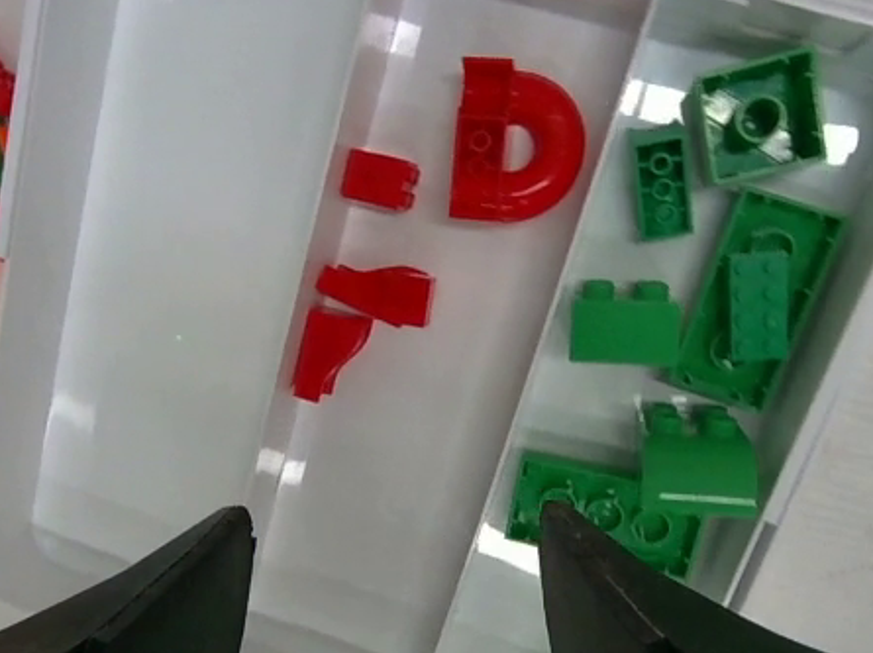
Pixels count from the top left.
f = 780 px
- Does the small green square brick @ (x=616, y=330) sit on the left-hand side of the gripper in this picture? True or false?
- False
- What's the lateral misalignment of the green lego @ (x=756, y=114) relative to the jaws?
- Right: 10.2 centimeters
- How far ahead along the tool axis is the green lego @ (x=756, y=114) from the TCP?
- 12.7 centimeters
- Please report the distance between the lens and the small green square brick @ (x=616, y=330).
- 23.0 centimeters
